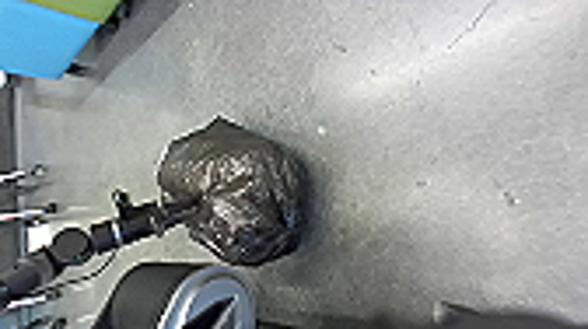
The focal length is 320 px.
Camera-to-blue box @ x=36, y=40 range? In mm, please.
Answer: Roughly 1255mm.
